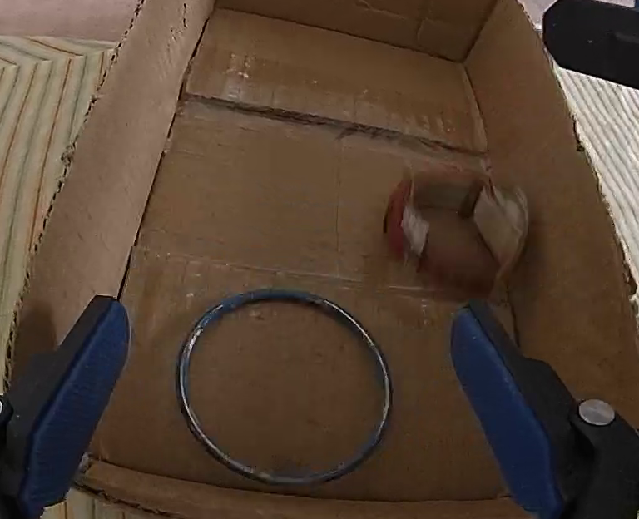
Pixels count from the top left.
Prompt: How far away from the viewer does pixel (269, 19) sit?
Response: It's about 263 mm away.

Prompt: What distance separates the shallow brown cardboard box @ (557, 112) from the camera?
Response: Around 196 mm.

